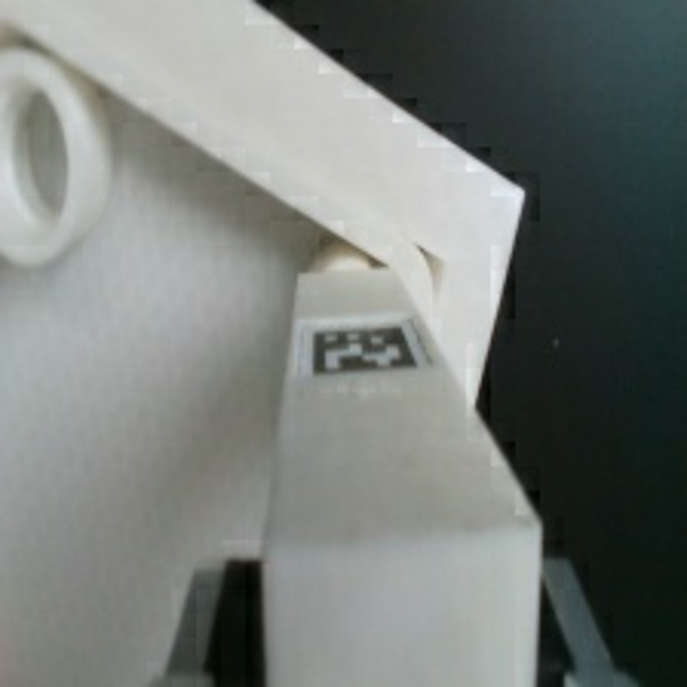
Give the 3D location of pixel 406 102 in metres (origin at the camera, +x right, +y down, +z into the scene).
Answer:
(0.021, -0.049, 0.178)

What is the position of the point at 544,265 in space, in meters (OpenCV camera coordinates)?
(0.077, -0.016, 0.192)

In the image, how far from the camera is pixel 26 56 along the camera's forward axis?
0.14 meters

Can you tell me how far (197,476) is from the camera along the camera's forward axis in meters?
0.19

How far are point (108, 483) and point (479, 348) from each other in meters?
0.14

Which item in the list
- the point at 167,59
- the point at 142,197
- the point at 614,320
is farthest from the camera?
the point at 614,320

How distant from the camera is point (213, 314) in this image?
0.18m

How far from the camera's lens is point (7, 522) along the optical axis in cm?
18.4

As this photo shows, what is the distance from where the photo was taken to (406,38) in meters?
0.17

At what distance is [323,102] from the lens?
5.84 inches

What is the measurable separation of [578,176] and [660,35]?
0.137 ft

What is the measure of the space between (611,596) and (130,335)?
0.21 metres

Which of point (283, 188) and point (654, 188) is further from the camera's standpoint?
point (654, 188)

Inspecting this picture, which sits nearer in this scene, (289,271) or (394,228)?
(394,228)

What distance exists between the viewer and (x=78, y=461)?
18.3cm

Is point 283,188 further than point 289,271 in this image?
No

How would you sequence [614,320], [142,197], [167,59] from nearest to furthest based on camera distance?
[167,59]
[142,197]
[614,320]

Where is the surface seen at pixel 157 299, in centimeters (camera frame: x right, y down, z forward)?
(-7.0, -0.8, 17.8)

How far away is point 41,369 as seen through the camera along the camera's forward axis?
0.581 feet

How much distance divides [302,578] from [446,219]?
114mm

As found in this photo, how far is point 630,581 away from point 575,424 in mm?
52

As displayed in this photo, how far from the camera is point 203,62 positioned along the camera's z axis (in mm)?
144

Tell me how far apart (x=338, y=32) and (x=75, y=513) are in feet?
0.47
